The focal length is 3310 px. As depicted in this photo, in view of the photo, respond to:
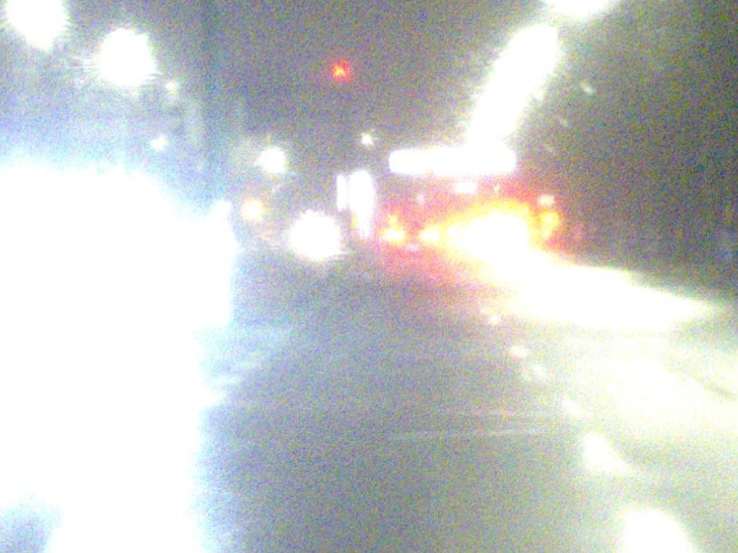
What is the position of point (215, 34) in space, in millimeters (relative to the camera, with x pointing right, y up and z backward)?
(-1957, 3053, -42159)

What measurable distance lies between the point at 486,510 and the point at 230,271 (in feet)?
80.6

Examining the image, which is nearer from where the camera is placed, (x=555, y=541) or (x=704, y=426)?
(x=555, y=541)

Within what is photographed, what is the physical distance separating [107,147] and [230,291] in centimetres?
240

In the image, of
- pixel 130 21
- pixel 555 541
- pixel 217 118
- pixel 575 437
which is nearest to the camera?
pixel 555 541

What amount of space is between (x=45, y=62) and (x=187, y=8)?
1.92 metres

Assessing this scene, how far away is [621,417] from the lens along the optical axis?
82.4ft

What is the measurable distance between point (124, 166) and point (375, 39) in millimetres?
3581

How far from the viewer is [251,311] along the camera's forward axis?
42.3 meters

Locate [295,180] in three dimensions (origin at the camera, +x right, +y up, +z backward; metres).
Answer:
(-0.94, 1.22, -42.29)

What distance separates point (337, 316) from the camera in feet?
139

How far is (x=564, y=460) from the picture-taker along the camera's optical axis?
21.3 metres

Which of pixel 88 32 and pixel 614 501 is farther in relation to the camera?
pixel 88 32

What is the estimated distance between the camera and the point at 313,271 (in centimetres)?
4241

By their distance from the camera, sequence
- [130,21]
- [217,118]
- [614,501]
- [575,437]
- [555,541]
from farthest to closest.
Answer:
[217,118] > [130,21] > [575,437] > [614,501] > [555,541]

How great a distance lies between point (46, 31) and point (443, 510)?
25005mm

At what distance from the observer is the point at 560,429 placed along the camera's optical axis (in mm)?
23688

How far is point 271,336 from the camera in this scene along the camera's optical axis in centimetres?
4237

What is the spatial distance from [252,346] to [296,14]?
4256 mm

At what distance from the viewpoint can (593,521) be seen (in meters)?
17.3

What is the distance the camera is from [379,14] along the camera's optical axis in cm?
4222

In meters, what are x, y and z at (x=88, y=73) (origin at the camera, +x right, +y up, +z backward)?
(-3.56, 2.55, -42.18)

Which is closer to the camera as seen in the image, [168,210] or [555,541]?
[555,541]
